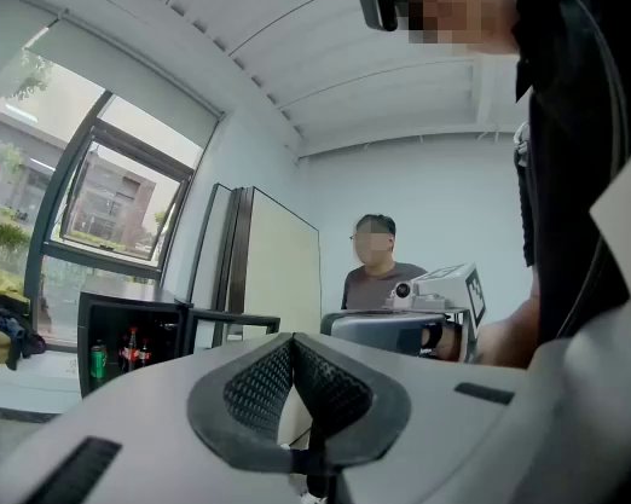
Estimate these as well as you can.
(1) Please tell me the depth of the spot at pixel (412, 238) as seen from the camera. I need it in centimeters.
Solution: 144.4 cm, roughly.
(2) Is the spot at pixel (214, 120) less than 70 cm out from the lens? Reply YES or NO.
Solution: NO
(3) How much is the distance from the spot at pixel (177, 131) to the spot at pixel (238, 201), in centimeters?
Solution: Roughly 82.6 cm in a straight line.
